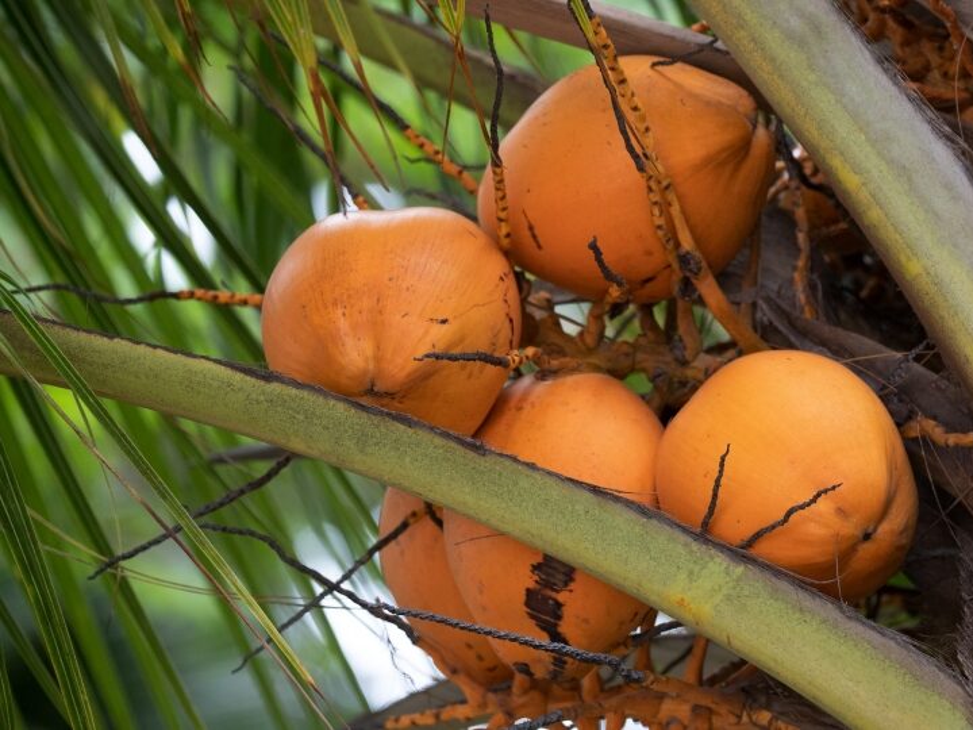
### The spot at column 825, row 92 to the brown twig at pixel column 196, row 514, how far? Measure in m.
~0.52 m

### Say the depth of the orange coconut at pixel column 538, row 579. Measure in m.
~1.53 m

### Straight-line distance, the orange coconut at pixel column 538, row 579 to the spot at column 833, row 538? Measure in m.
~0.21 m

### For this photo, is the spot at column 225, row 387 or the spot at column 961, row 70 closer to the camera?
The spot at column 225, row 387

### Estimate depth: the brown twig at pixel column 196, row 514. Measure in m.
~1.49 m

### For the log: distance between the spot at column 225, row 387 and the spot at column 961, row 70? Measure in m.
~0.63 m

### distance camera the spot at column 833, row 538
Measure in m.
~1.49 m

